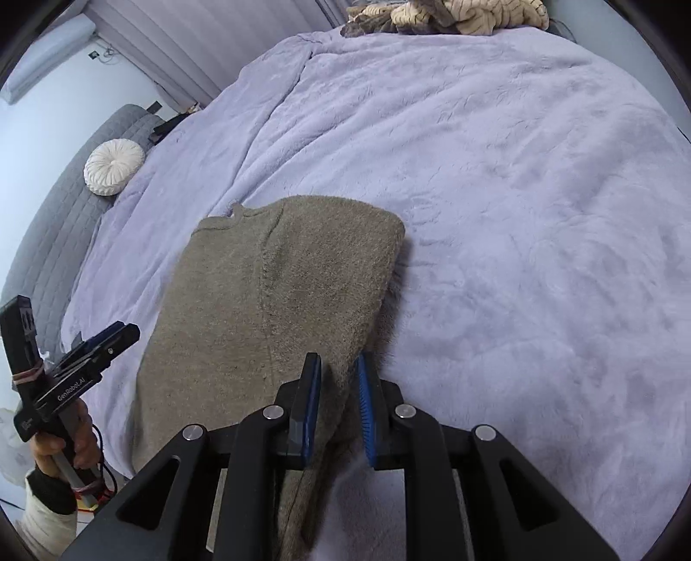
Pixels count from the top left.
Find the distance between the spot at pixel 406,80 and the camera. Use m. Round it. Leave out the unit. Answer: 0.27
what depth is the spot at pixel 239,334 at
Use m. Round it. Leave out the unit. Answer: 0.17
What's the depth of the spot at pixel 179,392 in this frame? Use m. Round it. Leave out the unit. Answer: 0.16
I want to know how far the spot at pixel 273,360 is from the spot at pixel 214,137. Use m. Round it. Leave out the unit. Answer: 0.59
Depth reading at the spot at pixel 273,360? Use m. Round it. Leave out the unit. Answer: 0.15
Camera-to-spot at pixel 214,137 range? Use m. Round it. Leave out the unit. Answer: 0.50
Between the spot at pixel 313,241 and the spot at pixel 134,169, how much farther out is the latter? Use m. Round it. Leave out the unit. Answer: 0.78
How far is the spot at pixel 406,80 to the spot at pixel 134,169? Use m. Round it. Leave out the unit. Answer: 1.38
